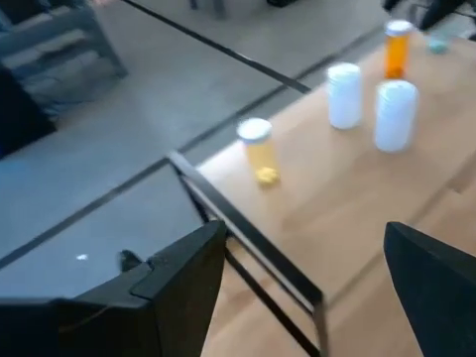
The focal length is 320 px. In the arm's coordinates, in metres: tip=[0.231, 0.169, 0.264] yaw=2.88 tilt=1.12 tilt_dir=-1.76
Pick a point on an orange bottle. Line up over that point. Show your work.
Orange bottle: at (398, 50)
Going straight down, the gripper lands at: (330, 353)
Offset right in the picture ≈ 0.113 m
Offset up in the picture ≈ 0.305 m
Picture right, in the arm's axes = (cos(yaw), sin(yaw)) = (cos(2.88), sin(2.88)) = (-0.966, 0.259)
Picture up, in the arm's axes = (-sin(yaw), cos(yaw)) = (-0.259, -0.966)
Move = offset right × picture right + offset up × picture up = 0.113 × (-0.966, 0.259) + 0.305 × (-0.259, -0.966) = (-0.188, -0.265) m
New position = tip + move = (0.231, 0.169) + (-0.188, -0.265) = (0.043, -0.096) m
Length of the move = √((-0.188)² + (-0.265)²) = 0.325 m
Lined up to begin with (within 0.02 m)? 0.325 ≥ 0.02, so no
